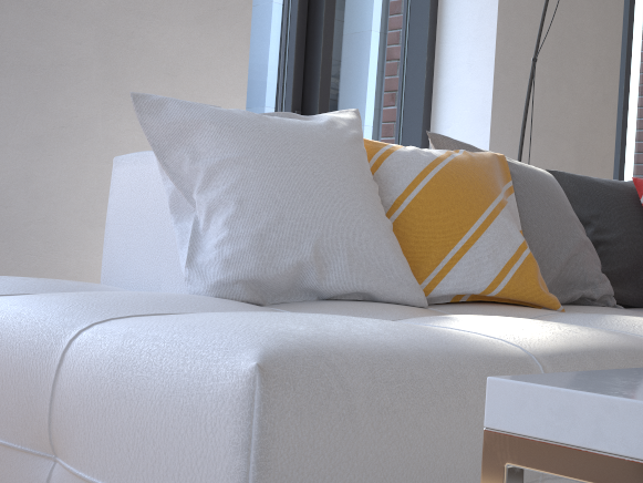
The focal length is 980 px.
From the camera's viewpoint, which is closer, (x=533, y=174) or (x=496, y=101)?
(x=533, y=174)

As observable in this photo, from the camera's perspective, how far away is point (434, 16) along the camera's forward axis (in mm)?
4392

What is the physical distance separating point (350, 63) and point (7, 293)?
9.02ft

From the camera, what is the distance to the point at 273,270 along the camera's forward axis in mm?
1809

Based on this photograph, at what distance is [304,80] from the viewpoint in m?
4.01

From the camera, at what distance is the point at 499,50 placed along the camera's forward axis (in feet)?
13.7

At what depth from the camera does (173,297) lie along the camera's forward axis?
61.5 inches

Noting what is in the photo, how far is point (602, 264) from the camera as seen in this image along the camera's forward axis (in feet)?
9.09

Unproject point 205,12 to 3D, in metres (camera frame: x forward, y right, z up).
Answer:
(3.15, -0.37, 0.73)

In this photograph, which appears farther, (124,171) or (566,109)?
(566,109)

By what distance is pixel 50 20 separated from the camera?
280cm

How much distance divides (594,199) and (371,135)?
1597mm

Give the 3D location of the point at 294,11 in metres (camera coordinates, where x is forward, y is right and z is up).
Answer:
(3.97, -0.11, 0.92)

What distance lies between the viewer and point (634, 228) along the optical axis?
9.18 feet

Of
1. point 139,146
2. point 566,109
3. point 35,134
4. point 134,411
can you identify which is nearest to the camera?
point 134,411

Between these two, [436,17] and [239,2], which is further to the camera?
[436,17]

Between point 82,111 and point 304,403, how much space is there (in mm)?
2041

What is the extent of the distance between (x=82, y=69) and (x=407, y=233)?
125cm

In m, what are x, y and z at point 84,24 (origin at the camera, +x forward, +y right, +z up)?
(2.87, -0.68, 0.62)

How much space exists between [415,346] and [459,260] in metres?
0.93

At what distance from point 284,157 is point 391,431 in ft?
2.97

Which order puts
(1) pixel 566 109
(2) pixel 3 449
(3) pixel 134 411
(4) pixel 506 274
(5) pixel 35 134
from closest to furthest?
(3) pixel 134 411 → (2) pixel 3 449 → (4) pixel 506 274 → (5) pixel 35 134 → (1) pixel 566 109

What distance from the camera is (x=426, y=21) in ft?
14.4
